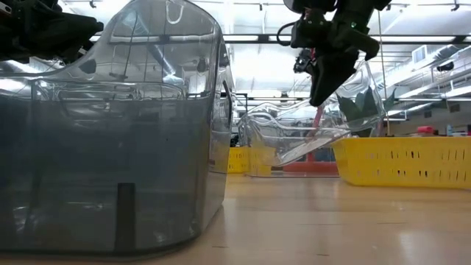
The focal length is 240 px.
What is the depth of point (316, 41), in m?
0.40
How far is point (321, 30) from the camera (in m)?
0.38
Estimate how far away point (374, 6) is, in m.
0.39
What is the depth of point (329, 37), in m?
0.38
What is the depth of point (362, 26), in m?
0.39
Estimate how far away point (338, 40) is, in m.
0.32
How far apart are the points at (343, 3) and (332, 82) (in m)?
0.13
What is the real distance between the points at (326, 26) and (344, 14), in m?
0.04
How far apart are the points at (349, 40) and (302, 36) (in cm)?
8.7
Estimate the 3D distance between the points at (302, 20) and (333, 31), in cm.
5.1
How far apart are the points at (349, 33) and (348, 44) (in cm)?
1.5
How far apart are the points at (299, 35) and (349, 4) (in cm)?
9.5
